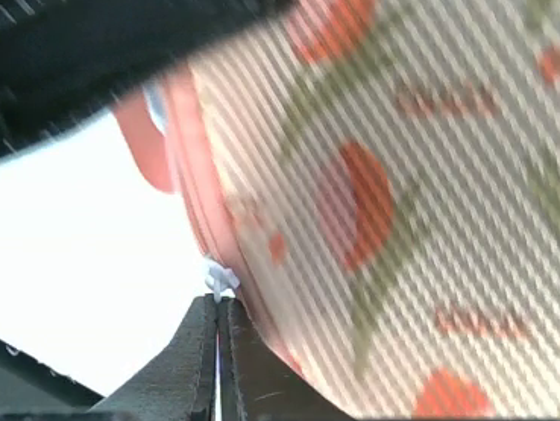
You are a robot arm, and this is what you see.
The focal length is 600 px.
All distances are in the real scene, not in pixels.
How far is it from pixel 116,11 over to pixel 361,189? 0.070 m.
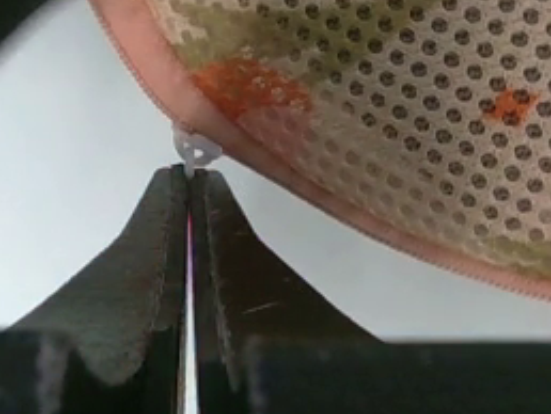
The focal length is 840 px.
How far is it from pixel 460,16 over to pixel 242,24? 0.033 m.
